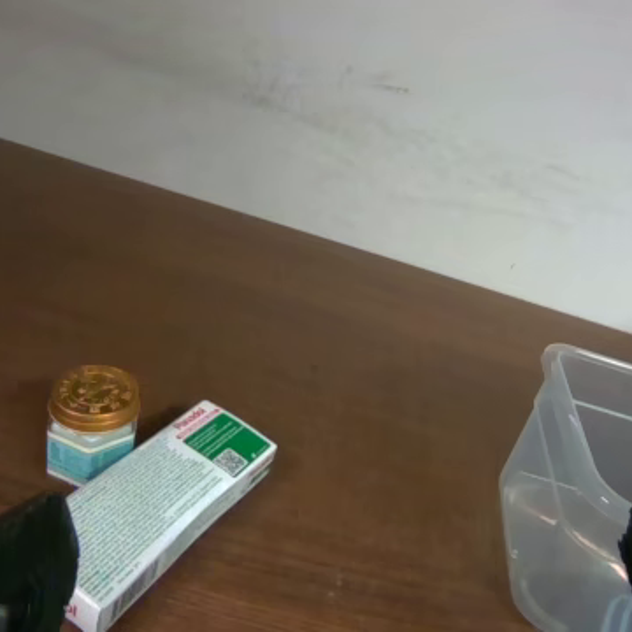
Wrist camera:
left/right shift for the box at [146, 508] ... Left: 9.1 cm
the gold lid at [95, 395] fingertip range ... 20.9 cm
the box at [146, 508] camera range ... 24.8 cm
